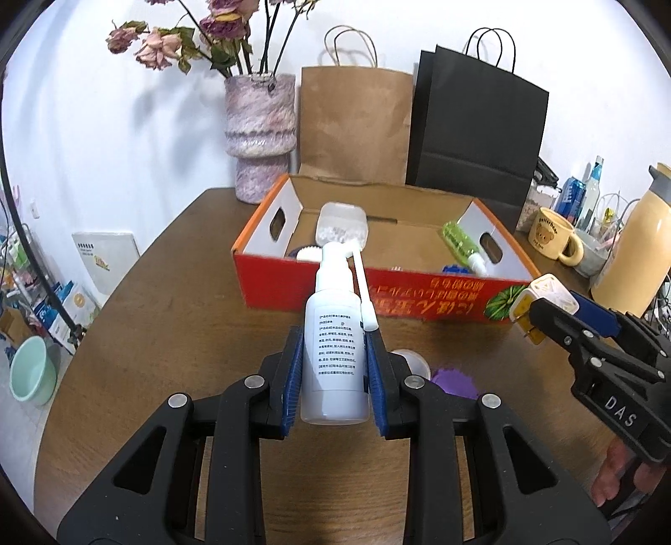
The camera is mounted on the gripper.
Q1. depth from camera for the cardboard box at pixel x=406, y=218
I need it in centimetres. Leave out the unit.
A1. 42.5

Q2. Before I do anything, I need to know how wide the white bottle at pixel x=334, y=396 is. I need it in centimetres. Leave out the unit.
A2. 2.5

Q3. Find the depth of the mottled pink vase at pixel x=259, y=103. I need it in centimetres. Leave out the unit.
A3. 33.1

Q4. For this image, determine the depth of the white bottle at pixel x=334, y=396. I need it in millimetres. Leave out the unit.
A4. 88

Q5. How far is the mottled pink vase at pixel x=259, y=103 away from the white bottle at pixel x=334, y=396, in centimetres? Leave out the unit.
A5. 40.2

